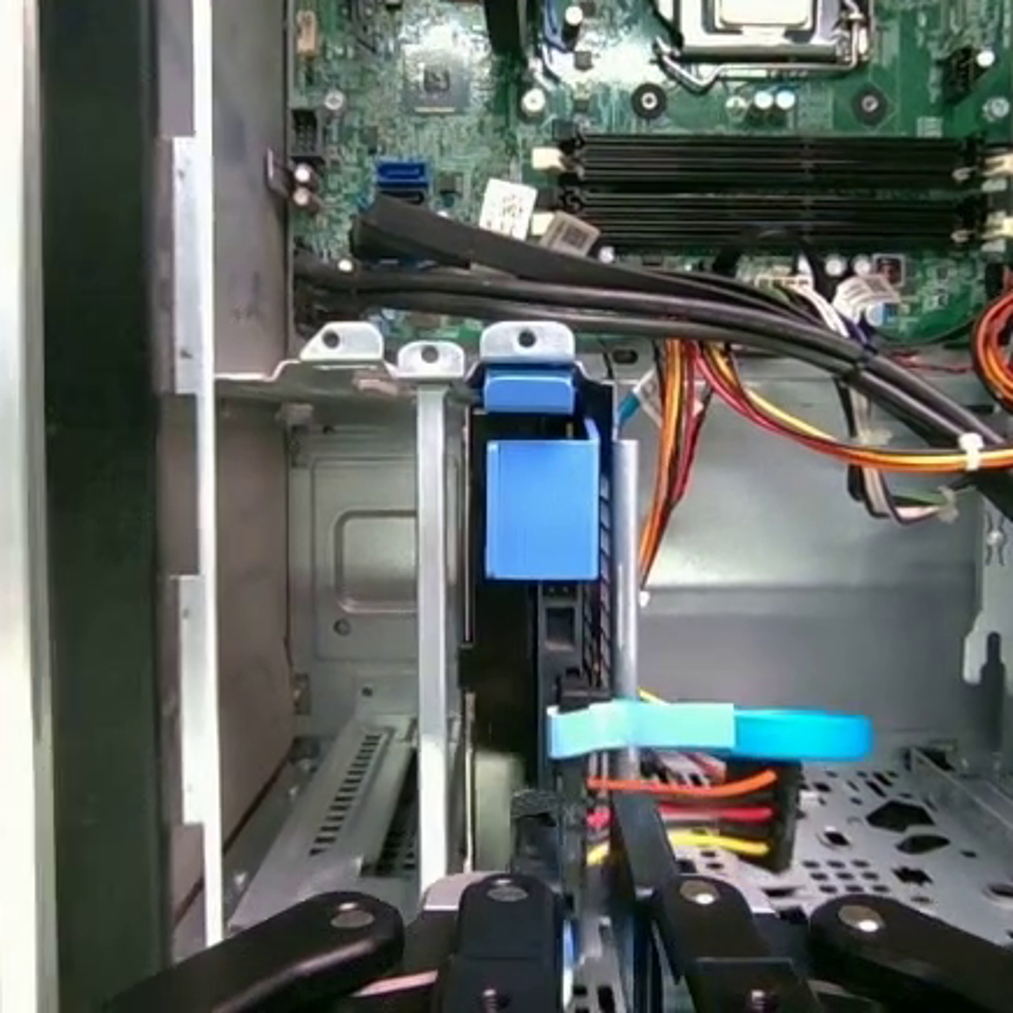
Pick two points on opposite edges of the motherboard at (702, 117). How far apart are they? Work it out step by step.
Actual size ≈ 24.1 cm
Opposite edges: (292, 117), (1011, 117)
Size in pixels = 1011 − 292 = 719 px
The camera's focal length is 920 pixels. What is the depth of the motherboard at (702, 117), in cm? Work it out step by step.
Distance = focal length × actual size ÷ size in pixels = 920 × 24.1 ÷ 719 = 30.8 cm
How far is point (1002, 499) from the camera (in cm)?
23.7
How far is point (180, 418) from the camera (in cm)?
16.0
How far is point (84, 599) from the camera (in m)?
0.154
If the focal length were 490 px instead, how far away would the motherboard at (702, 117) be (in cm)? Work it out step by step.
Distance = focal length × actual size ÷ size in pixels = 490 × 24.1 ÷ 719 = 16.4 cm
